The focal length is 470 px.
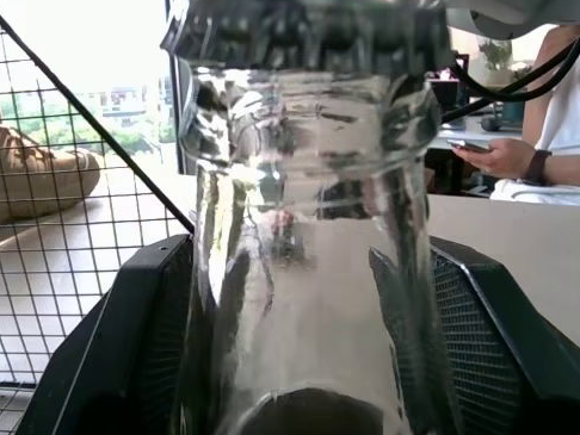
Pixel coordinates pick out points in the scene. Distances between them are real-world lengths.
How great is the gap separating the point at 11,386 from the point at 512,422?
0.873 feet

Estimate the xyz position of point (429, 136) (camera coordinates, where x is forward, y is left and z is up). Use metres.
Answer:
(0.069, -0.020, 0.012)

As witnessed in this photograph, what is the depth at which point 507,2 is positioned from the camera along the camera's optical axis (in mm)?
258

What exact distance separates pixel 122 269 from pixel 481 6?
0.26 meters

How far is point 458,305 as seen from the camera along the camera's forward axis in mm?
72

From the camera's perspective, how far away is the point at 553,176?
967mm

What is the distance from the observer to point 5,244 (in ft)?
1.49

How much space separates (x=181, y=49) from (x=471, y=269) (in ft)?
0.18

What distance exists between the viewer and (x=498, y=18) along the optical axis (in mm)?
268

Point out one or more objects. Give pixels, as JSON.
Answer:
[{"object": "seated person", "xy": [578, 107]}]

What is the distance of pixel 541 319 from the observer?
0.07 metres

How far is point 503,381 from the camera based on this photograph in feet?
0.20

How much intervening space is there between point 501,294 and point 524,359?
11 mm

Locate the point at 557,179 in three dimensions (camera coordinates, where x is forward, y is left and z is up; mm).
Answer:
(965, -526, 75)

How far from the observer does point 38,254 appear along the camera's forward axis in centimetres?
42.9
